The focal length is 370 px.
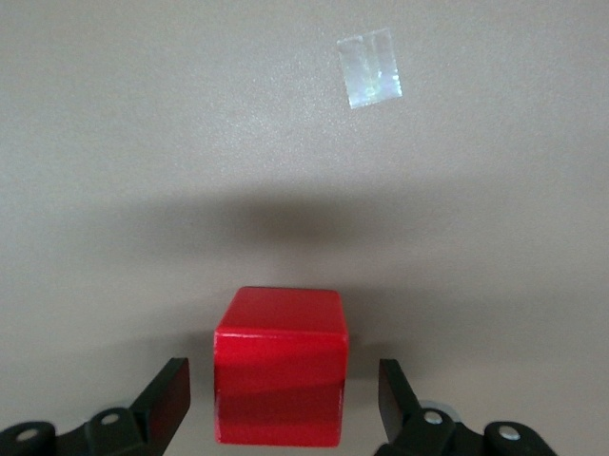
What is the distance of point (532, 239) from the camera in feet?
0.583

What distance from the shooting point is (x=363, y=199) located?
0.173 m

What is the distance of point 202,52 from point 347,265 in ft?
0.385

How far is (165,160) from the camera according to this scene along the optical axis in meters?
0.169

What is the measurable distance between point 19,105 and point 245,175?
0.105 metres

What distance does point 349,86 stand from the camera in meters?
0.165

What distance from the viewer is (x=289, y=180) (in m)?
0.172

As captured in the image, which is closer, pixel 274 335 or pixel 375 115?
pixel 274 335

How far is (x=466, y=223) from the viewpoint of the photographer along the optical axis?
17.6 cm

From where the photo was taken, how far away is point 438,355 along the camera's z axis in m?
0.187

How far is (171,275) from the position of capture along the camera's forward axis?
7.04 inches

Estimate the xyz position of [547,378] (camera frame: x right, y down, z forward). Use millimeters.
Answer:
(125, 76, 190)

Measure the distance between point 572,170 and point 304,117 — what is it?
0.420 feet

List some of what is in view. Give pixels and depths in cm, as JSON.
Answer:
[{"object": "red block", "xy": [278, 381], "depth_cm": 13.5}]

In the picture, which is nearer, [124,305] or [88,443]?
[88,443]

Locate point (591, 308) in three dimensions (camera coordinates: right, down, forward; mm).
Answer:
(143, 38, 184)

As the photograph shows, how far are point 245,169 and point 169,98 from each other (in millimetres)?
46

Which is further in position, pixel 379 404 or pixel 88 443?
pixel 379 404
